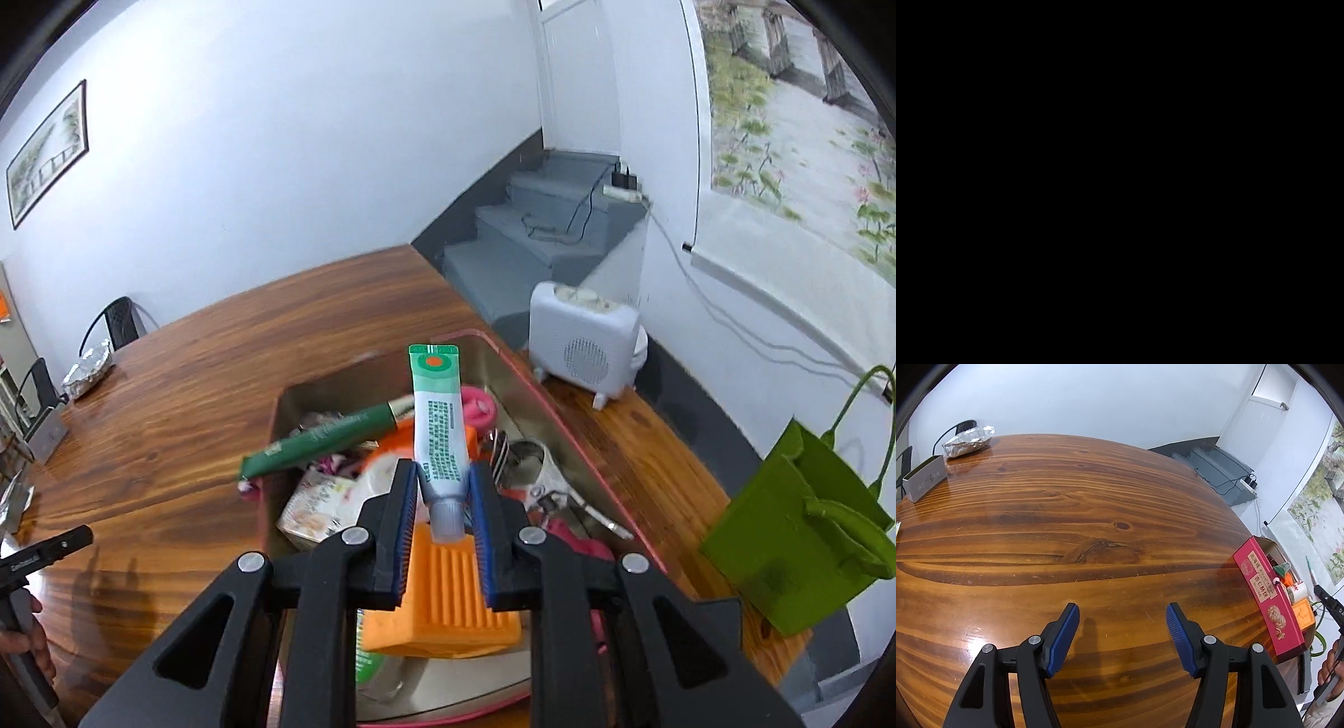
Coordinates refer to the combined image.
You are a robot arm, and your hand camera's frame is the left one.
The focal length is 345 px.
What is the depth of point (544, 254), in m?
1.130
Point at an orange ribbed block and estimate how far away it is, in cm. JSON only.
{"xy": [448, 605], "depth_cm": 11.3}
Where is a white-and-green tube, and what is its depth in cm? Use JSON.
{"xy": [440, 425], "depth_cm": 12.9}
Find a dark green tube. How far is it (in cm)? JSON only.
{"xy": [331, 438], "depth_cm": 19.6}
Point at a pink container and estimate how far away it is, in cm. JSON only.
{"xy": [561, 429], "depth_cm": 18.5}
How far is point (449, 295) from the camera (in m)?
0.498
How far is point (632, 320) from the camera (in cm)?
56.4
